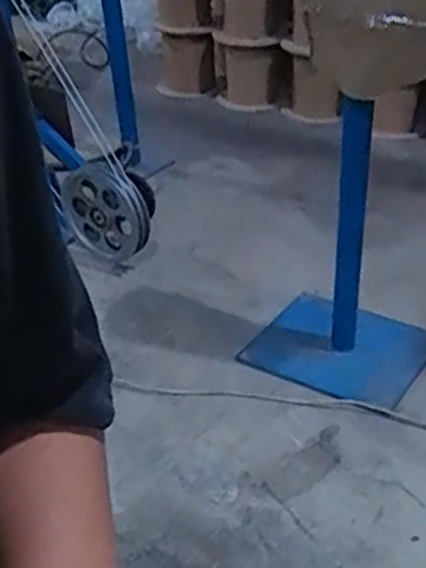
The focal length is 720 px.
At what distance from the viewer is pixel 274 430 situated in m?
1.677

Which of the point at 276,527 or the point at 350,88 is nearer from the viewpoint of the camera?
the point at 276,527

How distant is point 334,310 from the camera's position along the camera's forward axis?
6.411ft

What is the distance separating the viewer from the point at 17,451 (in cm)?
37.1

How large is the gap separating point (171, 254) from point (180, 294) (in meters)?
0.219

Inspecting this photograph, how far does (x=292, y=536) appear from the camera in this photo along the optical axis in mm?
1415

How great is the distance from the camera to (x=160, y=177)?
8.985 ft

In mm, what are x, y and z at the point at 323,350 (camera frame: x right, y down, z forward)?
(304, 184, 1958)

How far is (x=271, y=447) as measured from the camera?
1.623 m

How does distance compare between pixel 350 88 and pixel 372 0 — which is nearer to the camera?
pixel 372 0

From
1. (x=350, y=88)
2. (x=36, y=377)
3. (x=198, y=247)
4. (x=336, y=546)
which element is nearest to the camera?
(x=36, y=377)

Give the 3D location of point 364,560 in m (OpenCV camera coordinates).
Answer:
(0.302, 0.552, 1.356)

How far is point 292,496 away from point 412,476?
11.23 inches

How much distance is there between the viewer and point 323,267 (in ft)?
7.034

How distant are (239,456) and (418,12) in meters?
0.976

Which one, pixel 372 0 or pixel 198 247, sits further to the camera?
pixel 198 247

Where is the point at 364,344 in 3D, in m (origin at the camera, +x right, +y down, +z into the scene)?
(0.440, 0.175, 2.053)

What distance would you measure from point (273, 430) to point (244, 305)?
1.692ft

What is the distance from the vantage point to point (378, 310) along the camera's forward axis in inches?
84.84

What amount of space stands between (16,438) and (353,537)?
3.905 ft

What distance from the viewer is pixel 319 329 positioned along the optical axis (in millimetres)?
1977

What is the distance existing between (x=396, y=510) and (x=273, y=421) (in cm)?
37.5

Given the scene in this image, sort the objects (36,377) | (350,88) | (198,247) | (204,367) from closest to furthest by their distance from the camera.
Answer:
(36,377)
(350,88)
(204,367)
(198,247)
